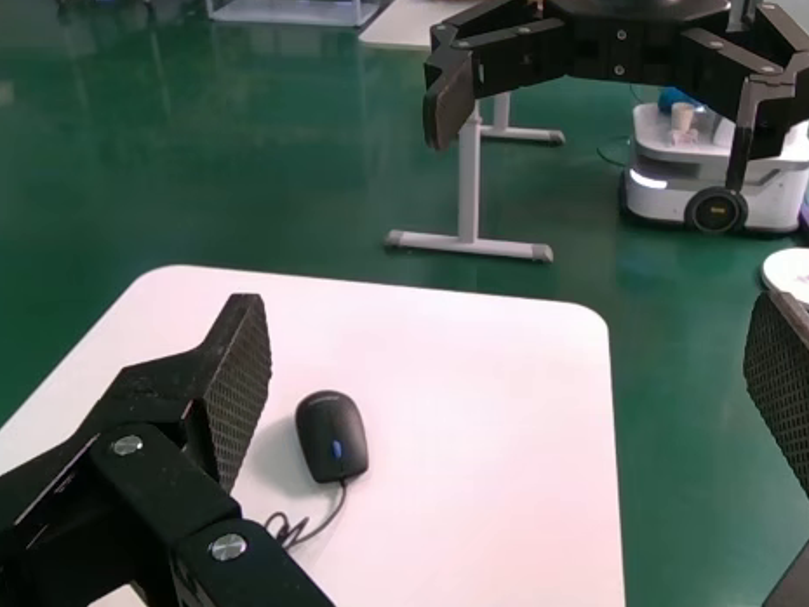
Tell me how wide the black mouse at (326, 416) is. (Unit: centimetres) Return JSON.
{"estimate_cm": 5.5}
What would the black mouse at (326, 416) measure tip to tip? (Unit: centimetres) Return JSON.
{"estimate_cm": 8.1}
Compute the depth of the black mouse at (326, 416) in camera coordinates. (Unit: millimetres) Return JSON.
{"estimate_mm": 662}
